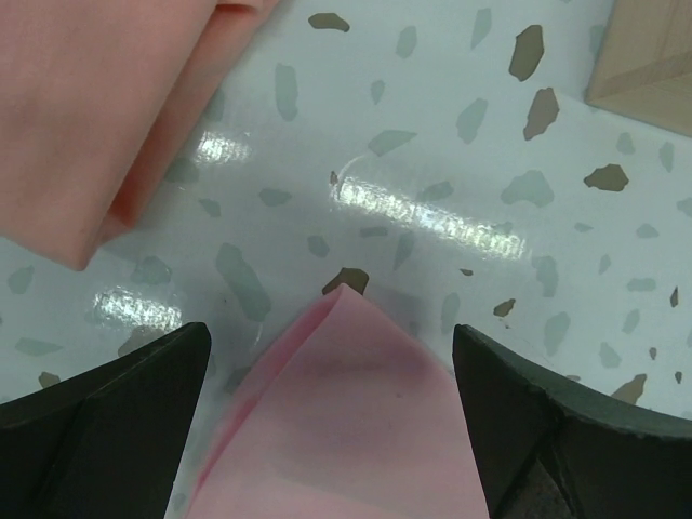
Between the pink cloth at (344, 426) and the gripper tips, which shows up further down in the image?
the pink cloth at (344, 426)

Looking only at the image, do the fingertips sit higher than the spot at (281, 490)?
yep

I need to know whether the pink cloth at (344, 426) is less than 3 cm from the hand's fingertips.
nope

